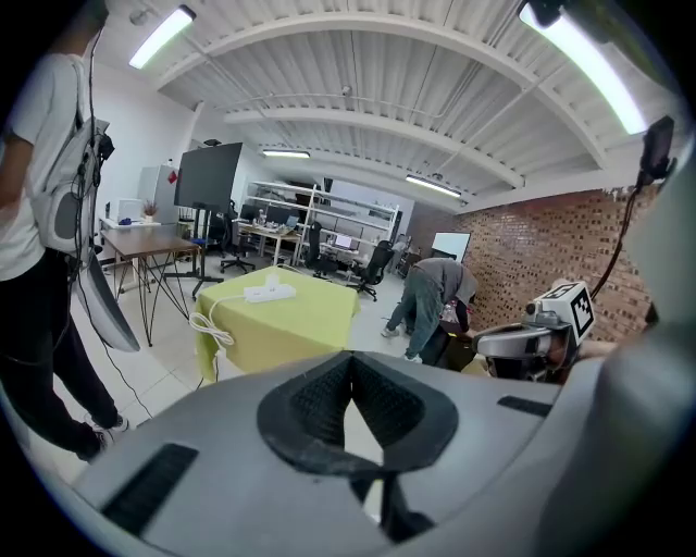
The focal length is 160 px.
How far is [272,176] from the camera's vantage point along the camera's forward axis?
14.829 feet

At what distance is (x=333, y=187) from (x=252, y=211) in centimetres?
304.2

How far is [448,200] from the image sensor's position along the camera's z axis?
12.094 feet

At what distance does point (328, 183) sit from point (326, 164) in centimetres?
184.0

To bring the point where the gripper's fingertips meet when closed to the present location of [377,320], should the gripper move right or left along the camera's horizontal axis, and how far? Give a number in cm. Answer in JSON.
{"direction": "right", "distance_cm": 41.7}

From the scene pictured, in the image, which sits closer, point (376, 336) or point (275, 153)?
point (376, 336)

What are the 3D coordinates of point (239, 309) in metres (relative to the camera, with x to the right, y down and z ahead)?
(-0.387, 0.122, 0.515)

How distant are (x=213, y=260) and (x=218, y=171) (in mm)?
2068

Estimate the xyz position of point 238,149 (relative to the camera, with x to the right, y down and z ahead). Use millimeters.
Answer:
(-1028, -1176, 1137)

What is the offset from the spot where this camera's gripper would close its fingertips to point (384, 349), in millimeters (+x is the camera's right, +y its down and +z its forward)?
(388, 779, 1607)

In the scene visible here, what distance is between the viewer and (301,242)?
3678 mm

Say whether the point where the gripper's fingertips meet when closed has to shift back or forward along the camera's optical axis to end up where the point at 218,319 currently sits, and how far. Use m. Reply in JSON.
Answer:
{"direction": "forward", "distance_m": 0.424}

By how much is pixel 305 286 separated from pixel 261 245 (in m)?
3.54

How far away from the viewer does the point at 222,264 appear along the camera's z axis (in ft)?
8.21

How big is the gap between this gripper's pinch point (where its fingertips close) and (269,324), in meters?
0.49

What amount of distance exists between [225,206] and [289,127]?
264.5 centimetres

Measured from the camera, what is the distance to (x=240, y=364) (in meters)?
0.60

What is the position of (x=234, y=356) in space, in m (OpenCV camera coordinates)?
(-0.502, 0.356, 0.592)

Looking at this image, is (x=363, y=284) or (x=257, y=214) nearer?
(x=363, y=284)

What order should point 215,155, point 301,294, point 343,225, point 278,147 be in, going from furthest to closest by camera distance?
1. point 343,225
2. point 278,147
3. point 215,155
4. point 301,294

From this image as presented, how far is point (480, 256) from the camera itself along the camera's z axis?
2.71 m

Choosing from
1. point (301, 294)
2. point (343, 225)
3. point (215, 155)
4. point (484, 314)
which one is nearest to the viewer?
point (301, 294)

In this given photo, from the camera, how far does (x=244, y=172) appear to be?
3.34 meters

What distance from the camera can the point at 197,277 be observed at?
5.599 feet

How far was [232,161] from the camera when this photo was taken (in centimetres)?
117.0

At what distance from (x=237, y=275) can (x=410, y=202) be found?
5.64 m

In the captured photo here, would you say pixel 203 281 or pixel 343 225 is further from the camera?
pixel 343 225
